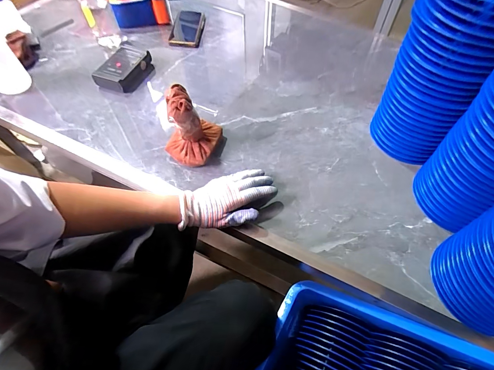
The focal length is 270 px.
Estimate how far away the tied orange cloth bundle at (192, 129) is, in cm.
51.4
